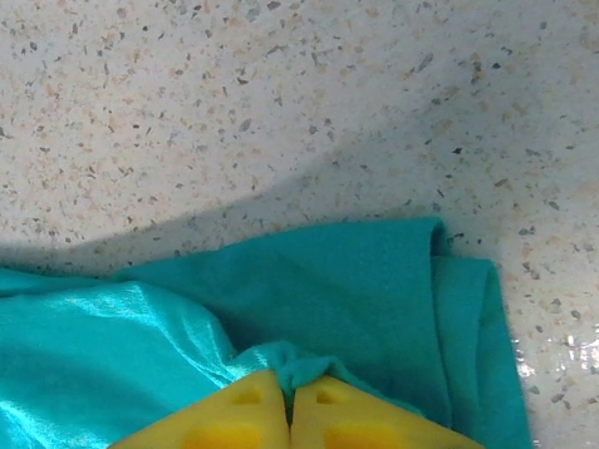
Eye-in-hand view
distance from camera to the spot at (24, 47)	16.3 centimeters
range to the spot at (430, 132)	12.8 centimeters
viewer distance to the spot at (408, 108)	12.8 centimeters
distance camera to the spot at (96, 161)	16.4 centimeters
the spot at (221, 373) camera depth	14.2 centimeters
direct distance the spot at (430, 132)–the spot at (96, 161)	10.9 centimeters
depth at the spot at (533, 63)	11.7 centimeters
